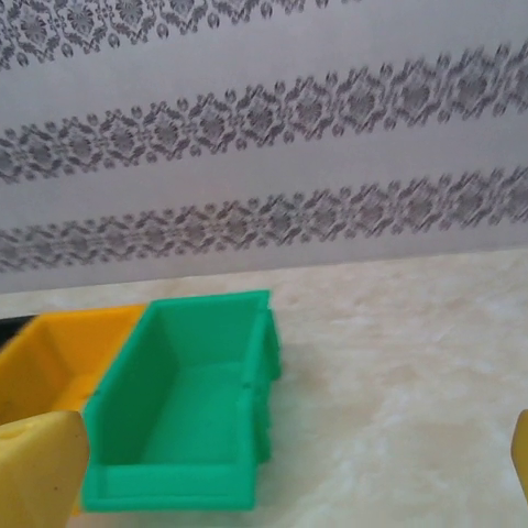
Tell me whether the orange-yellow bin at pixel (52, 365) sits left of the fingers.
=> yes
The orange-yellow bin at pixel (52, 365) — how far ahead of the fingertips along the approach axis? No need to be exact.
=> 28 cm
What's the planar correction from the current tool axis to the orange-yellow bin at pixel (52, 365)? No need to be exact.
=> left: 25 cm, then down: 20 cm
